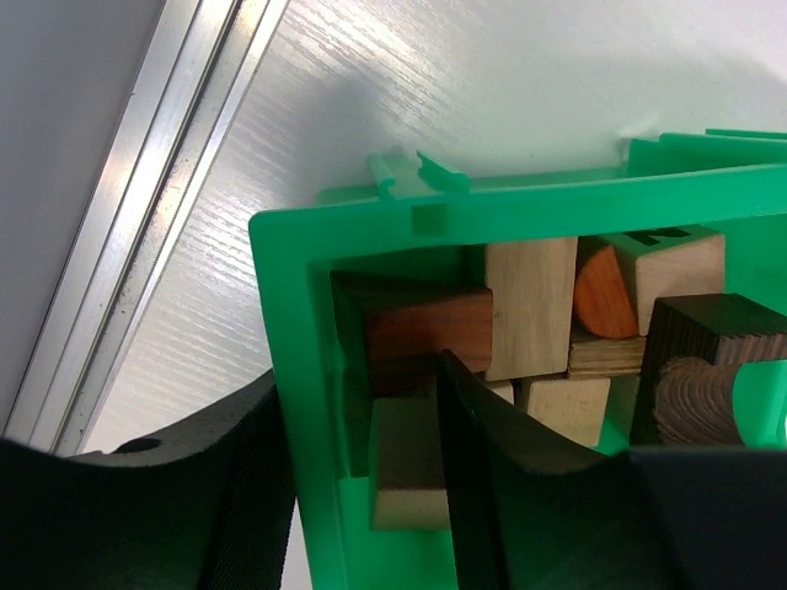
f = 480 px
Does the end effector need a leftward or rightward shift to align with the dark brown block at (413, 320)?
right
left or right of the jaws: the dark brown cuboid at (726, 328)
right
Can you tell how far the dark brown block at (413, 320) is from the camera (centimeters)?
about 14.1 centimeters
